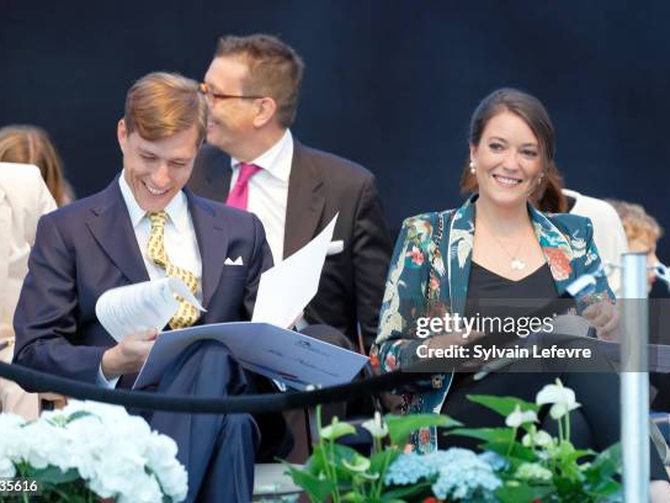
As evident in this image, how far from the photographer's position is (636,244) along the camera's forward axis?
11696mm

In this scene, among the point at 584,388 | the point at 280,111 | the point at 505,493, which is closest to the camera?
the point at 505,493

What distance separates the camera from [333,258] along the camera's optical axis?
10219mm

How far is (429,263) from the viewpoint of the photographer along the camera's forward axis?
8.52 meters

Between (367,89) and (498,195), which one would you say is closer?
(498,195)

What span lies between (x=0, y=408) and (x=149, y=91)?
1.22 metres

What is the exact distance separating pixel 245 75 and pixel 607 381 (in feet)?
11.6

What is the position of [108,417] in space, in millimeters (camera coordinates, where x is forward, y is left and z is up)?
(6297, 450, -330)

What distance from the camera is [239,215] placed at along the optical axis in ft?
28.9

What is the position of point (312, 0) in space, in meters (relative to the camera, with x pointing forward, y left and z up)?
(12.89, 0.09, 1.02)

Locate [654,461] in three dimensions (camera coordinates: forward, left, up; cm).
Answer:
(748, -76, -50)

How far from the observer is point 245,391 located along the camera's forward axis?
7.92 meters

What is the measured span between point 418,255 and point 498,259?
0.87 feet

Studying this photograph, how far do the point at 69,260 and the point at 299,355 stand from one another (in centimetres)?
99

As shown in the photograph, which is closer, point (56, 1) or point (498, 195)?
point (498, 195)

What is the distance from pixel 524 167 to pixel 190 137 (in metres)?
0.93

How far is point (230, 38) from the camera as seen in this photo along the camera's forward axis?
11.2 meters

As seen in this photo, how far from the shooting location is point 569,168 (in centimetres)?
1312

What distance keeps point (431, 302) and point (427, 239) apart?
0.21 m

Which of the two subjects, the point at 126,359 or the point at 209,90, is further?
the point at 209,90

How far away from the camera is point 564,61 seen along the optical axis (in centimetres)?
1296

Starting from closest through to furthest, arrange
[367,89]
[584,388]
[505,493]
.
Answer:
[505,493] < [584,388] < [367,89]

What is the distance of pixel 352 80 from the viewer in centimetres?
1296
